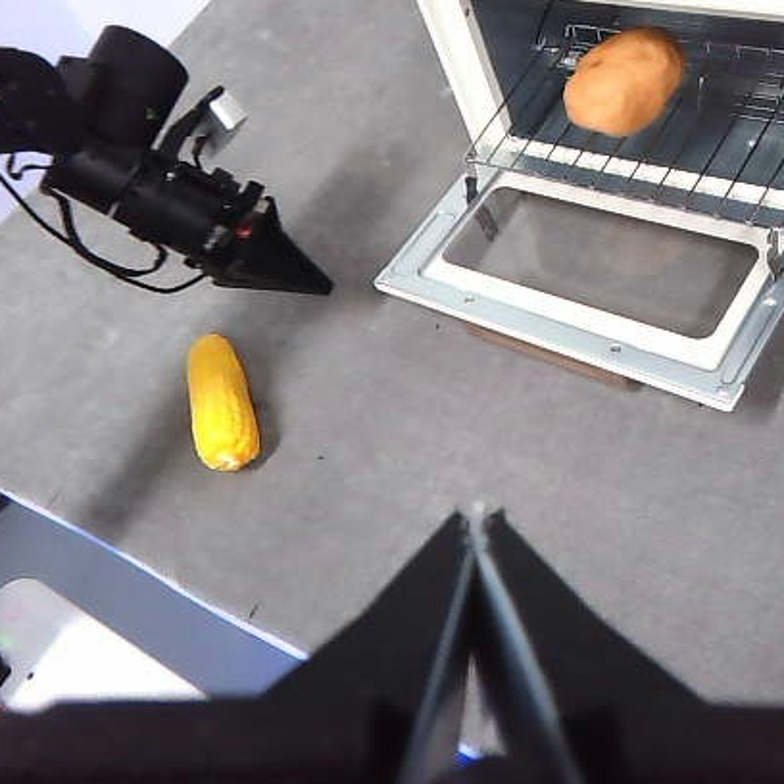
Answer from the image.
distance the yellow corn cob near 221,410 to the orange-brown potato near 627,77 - 372 mm
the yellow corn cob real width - 42 mm
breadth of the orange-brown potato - 64 mm
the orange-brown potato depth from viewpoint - 575 mm
